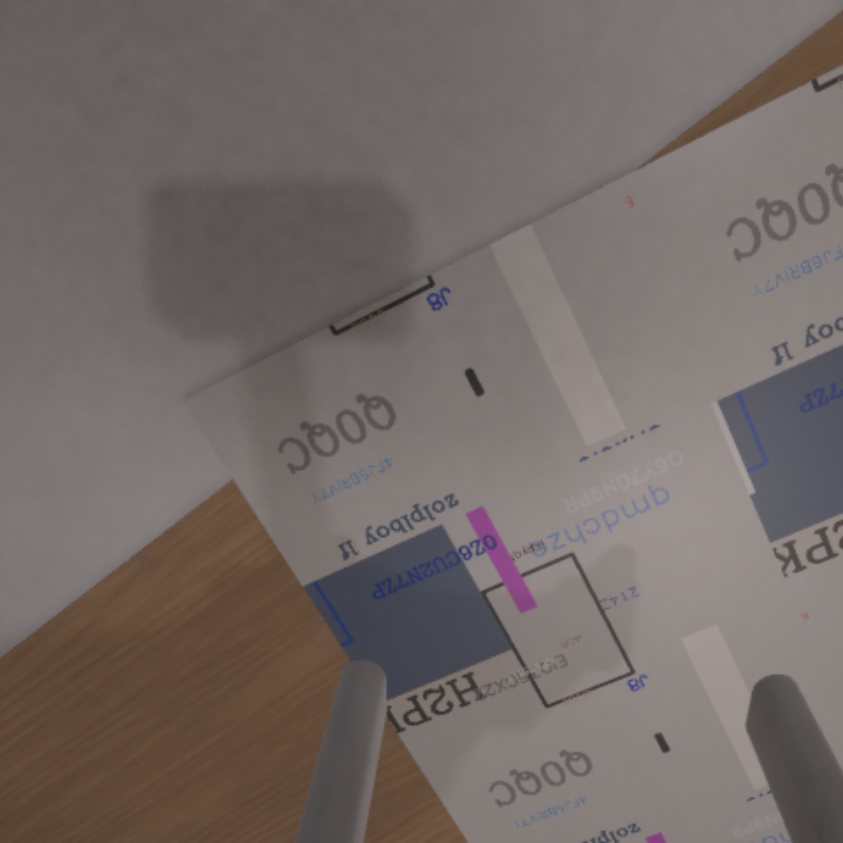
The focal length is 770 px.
Query: As viewed from the wrist camera, by how much is the sheet of paper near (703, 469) above or below the gripper's line in m?
Result: I'd say 0.01 m up.
Query: How far is pixel (255, 16) from the fingertips, broken down into sideways, up-down and forward-back in m?
Result: To get to pixel (255, 16): 0.06 m left, 0.11 m up and 0.08 m forward.
Query: Compute the left/right, up/down and forward/back components of the move to pixel (691, 46), in the hand frame. Report lengths in m.
Result: 0.03 m right, 0.10 m up and 0.07 m forward.
Query: Relative to my fingertips, how far to the side is the sheet of paper in m?
Result: Close to 0.04 m right.
Query: How far must the jaws travel forward to reach the level of the sheet of paper in m?
Result: 0.07 m ahead.
